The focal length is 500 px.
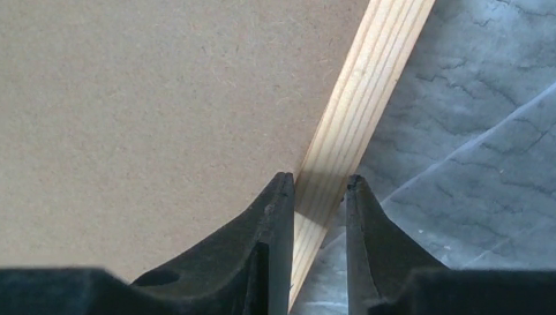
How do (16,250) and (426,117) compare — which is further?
(16,250)

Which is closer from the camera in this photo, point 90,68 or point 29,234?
point 90,68

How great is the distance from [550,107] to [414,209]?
5.3 centimetres

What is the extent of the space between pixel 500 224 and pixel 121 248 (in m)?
0.137

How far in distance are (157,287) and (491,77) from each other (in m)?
0.107

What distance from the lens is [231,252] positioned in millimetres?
90

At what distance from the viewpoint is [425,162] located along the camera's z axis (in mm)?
152

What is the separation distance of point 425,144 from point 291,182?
0.045m

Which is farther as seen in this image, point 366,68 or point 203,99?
point 203,99

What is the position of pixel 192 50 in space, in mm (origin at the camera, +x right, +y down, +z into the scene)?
(-26, -33, 154)

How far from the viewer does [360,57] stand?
5.10 inches

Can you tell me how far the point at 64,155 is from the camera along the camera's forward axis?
0.190 metres

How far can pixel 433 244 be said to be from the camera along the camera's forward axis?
0.163 meters

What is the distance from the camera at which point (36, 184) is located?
0.660 feet

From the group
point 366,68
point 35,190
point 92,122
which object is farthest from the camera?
point 35,190

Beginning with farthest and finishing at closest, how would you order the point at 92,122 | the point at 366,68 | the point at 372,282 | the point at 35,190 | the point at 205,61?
the point at 35,190
the point at 92,122
the point at 205,61
the point at 366,68
the point at 372,282

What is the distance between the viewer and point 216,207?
17.6cm

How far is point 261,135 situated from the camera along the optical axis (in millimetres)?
158

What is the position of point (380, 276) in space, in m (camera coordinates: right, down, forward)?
(0.015, 0.018, 0.075)

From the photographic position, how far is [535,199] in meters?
0.144

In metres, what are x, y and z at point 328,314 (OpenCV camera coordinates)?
(0.019, 0.059, 0.192)

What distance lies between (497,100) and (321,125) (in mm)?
51
